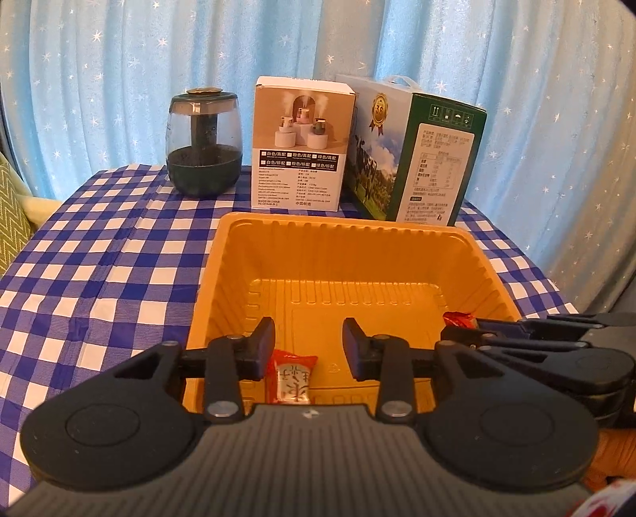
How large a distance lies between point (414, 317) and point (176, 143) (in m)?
0.417

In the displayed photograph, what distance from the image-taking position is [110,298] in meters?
0.261

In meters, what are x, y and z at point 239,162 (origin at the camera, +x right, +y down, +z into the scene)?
(-0.115, -0.144, 0.456)

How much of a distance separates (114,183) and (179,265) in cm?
31.8

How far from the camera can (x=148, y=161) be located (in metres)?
0.755

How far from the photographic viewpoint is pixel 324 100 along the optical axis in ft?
1.176

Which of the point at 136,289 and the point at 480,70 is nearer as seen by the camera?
the point at 136,289

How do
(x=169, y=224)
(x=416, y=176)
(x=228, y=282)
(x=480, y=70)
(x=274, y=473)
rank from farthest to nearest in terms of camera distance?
1. (x=480, y=70)
2. (x=169, y=224)
3. (x=416, y=176)
4. (x=228, y=282)
5. (x=274, y=473)

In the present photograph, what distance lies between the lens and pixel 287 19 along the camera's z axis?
0.554m

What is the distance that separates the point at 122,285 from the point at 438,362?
31.6 centimetres

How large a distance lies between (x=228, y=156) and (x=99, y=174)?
331 mm

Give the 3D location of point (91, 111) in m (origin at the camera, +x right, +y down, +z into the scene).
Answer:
(-0.652, -0.419, 0.630)

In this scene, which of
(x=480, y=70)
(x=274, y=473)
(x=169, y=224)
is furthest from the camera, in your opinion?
(x=480, y=70)

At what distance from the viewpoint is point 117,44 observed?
1.737ft

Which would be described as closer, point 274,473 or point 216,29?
point 274,473

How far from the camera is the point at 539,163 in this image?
0.615 metres

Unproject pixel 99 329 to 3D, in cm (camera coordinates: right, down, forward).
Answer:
(-20.7, 7.6, 23.0)

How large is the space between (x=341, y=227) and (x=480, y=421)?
0.252m

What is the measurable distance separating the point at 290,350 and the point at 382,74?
65.7 cm

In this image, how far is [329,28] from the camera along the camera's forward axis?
46.1 cm

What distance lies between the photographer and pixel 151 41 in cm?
53.7

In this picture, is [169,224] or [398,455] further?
[169,224]

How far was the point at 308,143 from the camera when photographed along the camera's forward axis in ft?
1.293
